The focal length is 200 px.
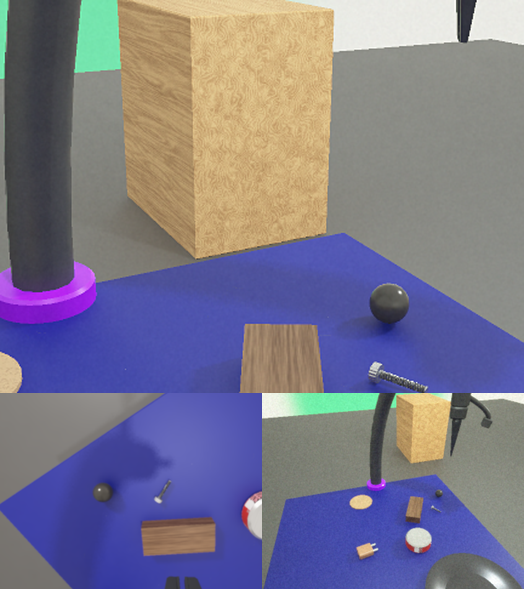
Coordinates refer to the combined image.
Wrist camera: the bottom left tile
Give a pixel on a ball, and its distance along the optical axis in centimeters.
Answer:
[103,492], 34.1 centimeters

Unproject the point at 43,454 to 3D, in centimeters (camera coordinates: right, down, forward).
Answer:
(-39.2, -17.3, 102.6)

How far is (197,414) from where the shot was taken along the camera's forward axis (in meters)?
0.314

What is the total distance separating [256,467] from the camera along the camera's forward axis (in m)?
0.322

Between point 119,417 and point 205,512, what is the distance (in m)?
0.699

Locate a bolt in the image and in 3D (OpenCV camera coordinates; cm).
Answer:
(159, 497), at (5.1, 1.2, 35.4)

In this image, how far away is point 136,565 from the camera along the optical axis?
0.411 m

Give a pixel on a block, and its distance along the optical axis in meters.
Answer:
[178, 536], 0.349 meters

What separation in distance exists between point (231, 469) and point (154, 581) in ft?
0.884

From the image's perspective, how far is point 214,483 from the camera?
34.1 cm

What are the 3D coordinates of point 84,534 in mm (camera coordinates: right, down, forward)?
(-84, 82, 406)

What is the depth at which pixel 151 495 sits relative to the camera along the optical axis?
14.35 inches

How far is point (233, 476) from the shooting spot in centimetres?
33.2

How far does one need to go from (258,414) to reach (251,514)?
16.4 cm

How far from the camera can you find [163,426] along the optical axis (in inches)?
12.89

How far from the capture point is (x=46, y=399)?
953 millimetres
